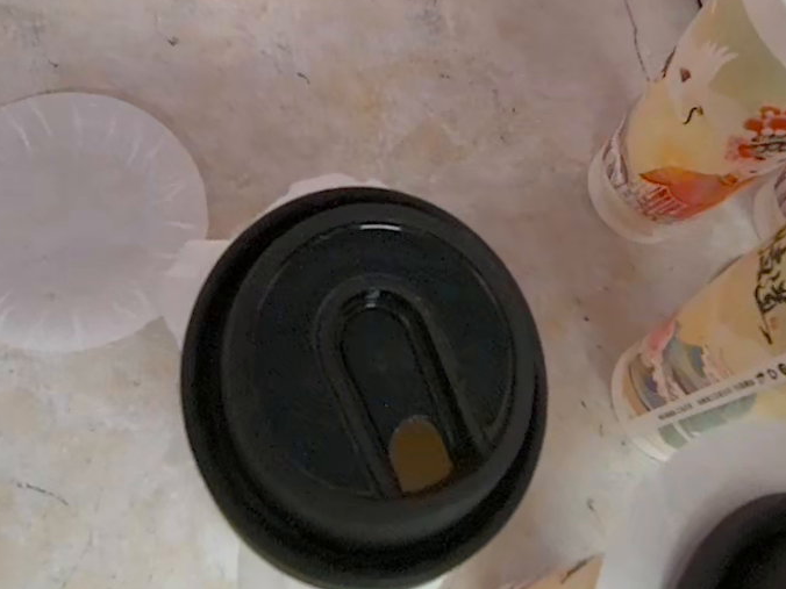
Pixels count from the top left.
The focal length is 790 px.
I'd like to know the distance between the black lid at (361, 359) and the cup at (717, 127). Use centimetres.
23.2 cm.
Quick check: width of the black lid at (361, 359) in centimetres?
8.2 cm.
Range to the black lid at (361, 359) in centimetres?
17.4 cm.
